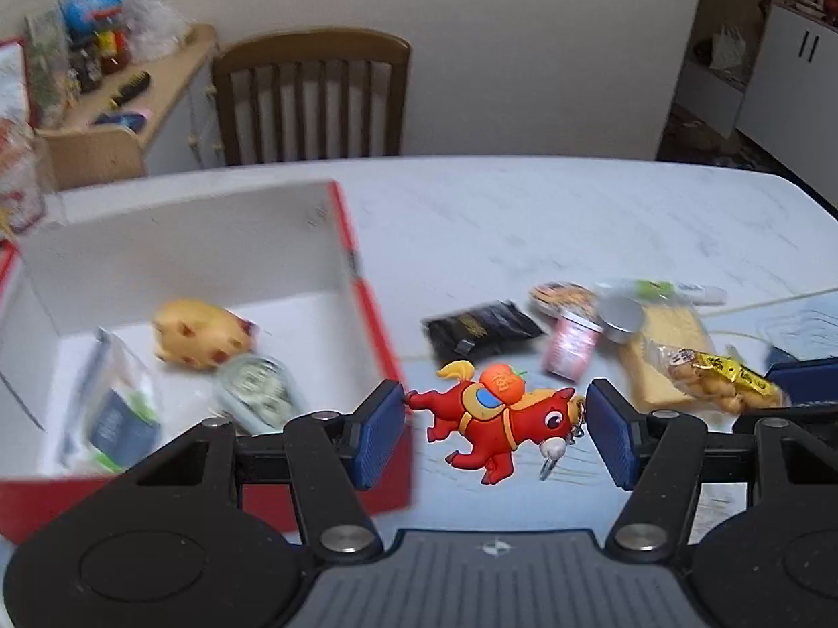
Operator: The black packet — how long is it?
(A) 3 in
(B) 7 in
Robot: A
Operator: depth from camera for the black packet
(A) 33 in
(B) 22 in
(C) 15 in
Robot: C
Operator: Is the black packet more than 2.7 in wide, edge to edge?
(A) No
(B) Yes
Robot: A
